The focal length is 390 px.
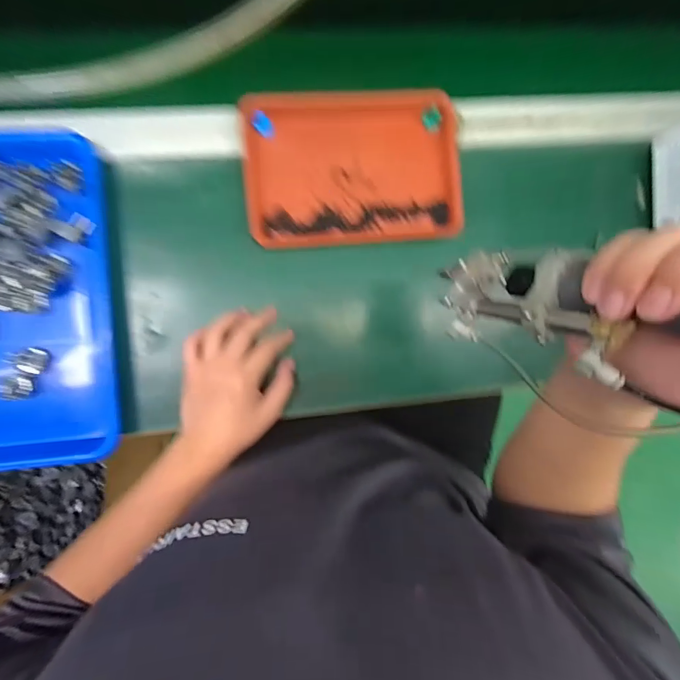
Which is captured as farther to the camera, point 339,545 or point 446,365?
point 446,365

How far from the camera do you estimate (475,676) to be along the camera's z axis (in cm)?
20.0

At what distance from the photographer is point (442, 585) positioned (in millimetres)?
245

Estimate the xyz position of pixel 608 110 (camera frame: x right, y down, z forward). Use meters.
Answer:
(0.321, -0.275, 0.472)

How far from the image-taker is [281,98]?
0.425 m

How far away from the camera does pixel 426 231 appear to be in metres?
0.465

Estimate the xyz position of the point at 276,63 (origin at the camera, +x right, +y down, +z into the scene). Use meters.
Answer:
(-0.084, -0.363, 0.519)

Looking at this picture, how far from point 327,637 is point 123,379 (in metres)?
0.336

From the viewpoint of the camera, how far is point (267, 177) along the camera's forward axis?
0.434 meters

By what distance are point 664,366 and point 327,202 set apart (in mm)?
350

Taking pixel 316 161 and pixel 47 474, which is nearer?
pixel 316 161

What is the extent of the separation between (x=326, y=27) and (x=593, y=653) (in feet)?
2.191

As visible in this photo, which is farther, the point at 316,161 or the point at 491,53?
the point at 491,53

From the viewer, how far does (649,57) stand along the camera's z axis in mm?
431

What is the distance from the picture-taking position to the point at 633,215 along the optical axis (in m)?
0.506

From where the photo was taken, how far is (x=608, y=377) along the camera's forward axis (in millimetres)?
196

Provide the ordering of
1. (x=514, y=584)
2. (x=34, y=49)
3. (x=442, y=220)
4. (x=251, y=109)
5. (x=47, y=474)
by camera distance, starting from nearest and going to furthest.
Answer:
(x=514, y=584), (x=251, y=109), (x=442, y=220), (x=47, y=474), (x=34, y=49)

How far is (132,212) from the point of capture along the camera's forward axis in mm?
448

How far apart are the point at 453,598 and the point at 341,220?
369 mm

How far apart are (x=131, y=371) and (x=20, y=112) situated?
315 millimetres

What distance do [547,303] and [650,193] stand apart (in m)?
0.405

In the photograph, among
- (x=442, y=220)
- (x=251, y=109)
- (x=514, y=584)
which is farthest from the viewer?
(x=442, y=220)

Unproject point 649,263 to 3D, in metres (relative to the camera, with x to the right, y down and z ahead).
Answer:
(0.141, -0.035, 0.180)
